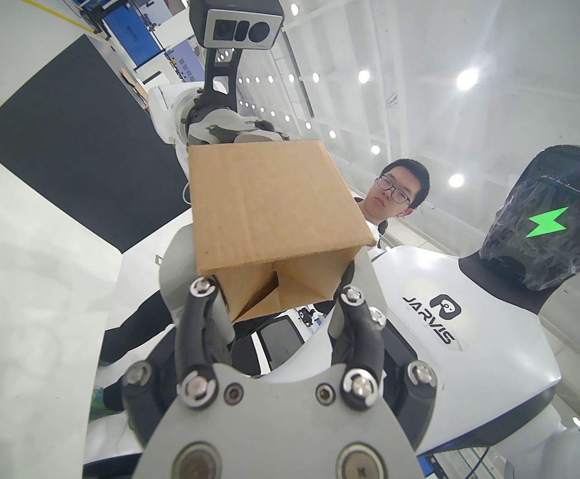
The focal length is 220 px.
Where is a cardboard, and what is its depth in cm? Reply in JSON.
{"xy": [281, 227], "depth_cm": 9.0}
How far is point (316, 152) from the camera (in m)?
0.12
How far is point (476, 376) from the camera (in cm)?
22.1
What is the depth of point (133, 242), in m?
1.09
